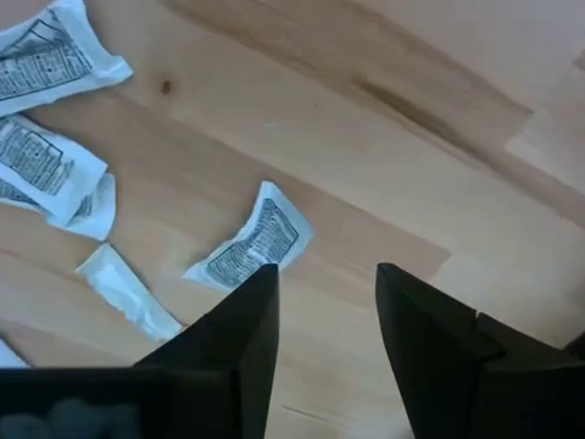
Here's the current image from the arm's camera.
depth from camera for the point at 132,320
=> roughly 18.5cm
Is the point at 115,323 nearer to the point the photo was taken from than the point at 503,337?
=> no
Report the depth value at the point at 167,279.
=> roughly 17.3cm
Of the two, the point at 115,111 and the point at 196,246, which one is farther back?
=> the point at 196,246
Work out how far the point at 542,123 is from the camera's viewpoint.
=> roughly 12.8cm
